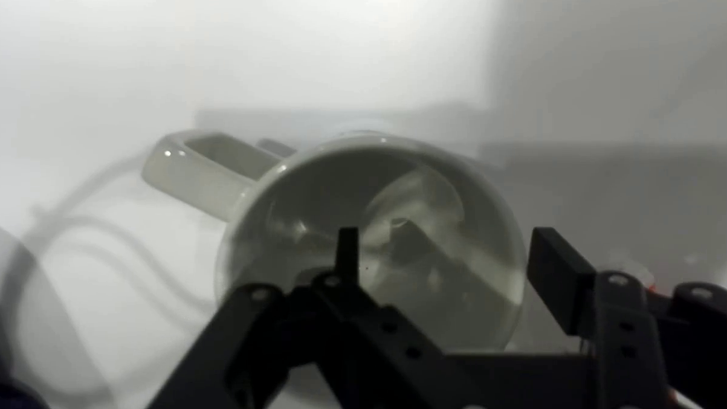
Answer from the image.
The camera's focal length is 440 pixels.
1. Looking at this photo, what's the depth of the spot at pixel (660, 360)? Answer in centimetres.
About 8.6 cm.
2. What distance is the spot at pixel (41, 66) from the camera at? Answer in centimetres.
It's 19.3 cm away.
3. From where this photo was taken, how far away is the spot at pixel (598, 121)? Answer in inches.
I'd say 8.4 in.
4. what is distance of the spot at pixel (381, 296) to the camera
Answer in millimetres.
213 mm, roughly.
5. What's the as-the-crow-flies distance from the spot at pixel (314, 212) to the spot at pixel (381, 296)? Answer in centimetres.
My estimate is 5.2 cm.
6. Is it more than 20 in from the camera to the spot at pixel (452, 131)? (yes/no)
no
